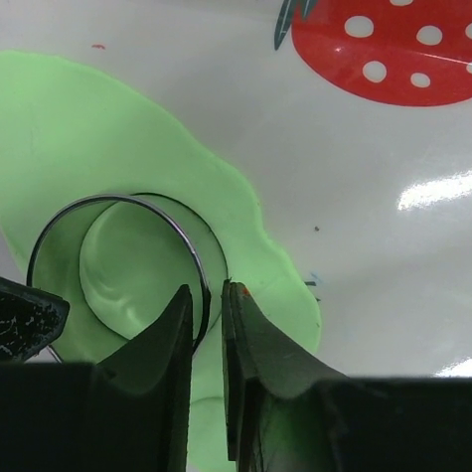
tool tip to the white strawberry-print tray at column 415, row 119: 4 in
